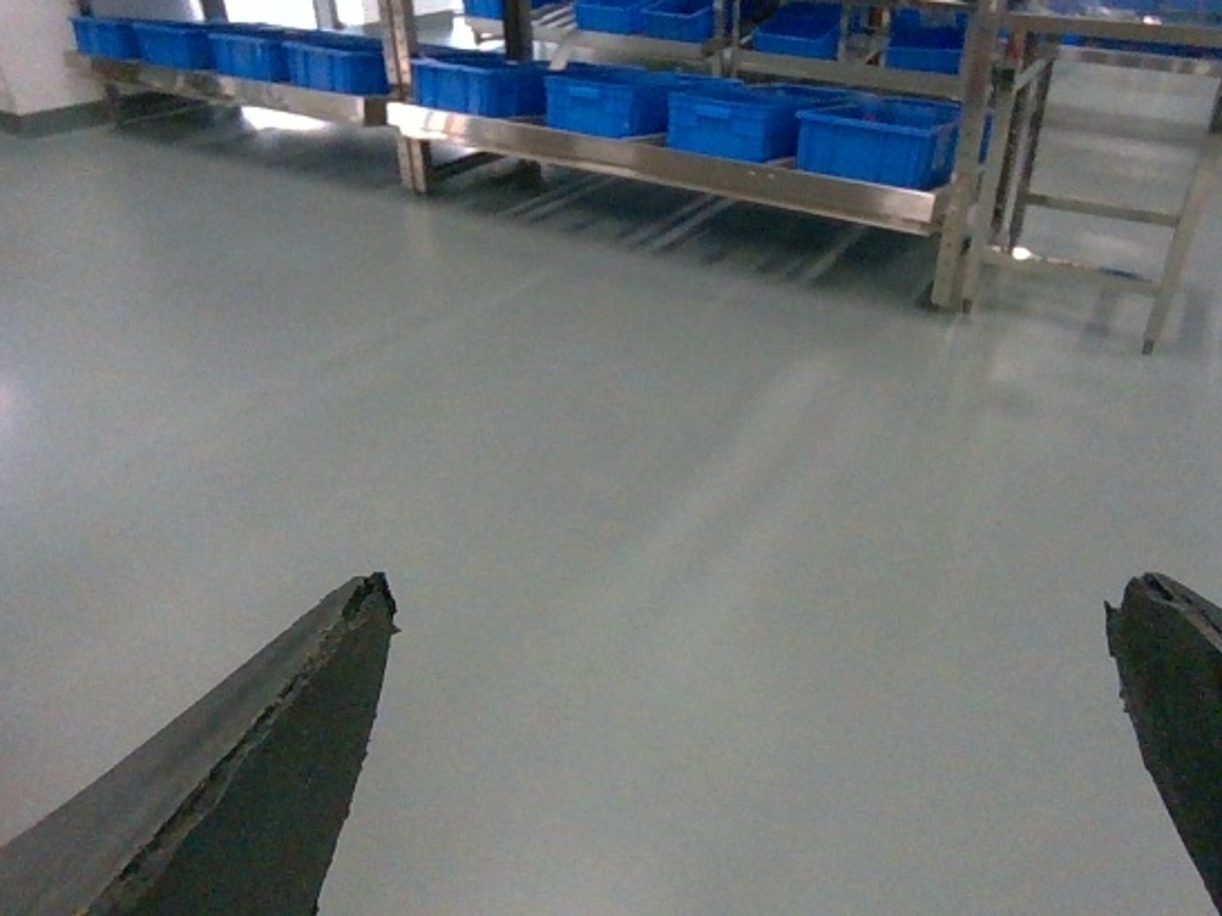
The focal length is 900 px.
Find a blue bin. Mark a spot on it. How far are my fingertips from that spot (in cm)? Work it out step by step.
Where the fingertips would meet: pixel (744, 600), depth ≈ 10.1 cm
Blue bin: pixel (876, 139), depth ≈ 220.9 cm
Forward = object depth - fingertip depth = 220.9 - 10.1 = 210.8 cm
Right of the fingertips ≈ 51.7 cm
Down from the fingertips ≈ -66.4 cm
Straight-line distance = sqrt(forward^2 + right^2 + down^2) = sqrt(210.8^2 + 51.7^2 + (-66.4)^2) = 227.0 cm
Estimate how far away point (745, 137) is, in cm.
243.0
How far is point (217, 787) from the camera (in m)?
0.067
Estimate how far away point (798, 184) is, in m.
2.338
